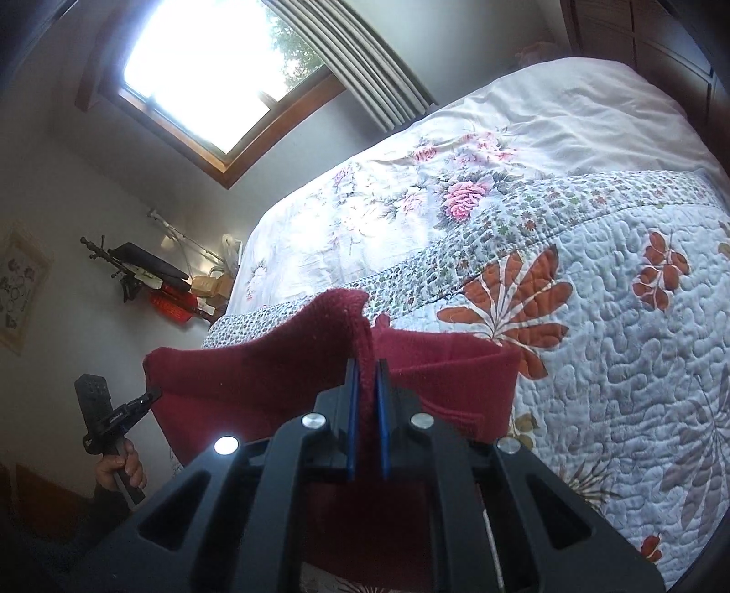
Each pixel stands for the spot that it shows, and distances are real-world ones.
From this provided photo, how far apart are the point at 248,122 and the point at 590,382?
2206 mm

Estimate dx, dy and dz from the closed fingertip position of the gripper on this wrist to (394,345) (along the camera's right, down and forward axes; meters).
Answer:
(0.026, 0.012, 0.157)

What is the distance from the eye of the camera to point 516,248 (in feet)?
0.921

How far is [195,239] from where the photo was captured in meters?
2.517

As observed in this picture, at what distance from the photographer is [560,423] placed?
8.27 inches

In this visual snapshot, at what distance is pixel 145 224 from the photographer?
6.631 ft

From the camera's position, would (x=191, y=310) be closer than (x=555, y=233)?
No

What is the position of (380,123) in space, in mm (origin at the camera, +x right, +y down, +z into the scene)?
(69, -1008, 1375)

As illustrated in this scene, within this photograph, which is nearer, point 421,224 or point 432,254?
point 432,254

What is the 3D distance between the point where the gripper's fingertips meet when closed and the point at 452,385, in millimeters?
125

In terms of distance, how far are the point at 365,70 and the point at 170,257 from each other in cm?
240.7

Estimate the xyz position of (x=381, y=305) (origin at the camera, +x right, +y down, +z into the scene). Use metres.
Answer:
(0.022, 0.012, 0.468)

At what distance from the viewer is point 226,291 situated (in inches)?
96.14

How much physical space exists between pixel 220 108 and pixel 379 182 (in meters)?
1.550

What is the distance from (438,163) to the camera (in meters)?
0.733

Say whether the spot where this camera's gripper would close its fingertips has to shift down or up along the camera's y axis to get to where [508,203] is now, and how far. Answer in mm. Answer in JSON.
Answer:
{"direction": "up", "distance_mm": 158}

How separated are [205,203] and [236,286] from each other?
1.421 meters

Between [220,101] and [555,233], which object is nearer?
[555,233]

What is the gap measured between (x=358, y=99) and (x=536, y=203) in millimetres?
1415

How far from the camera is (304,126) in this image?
153.7 cm

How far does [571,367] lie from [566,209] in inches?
6.84

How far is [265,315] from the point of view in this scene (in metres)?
0.663

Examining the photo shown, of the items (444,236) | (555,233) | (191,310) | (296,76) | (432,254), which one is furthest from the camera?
(191,310)

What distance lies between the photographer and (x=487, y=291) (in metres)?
0.282

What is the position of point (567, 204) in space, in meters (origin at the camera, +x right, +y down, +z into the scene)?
(0.227, -0.108, 0.246)

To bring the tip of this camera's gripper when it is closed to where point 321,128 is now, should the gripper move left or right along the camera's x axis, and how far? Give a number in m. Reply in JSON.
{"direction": "left", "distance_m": 0.301}

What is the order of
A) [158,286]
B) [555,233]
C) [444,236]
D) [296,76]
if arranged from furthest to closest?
[158,286] → [296,76] → [444,236] → [555,233]
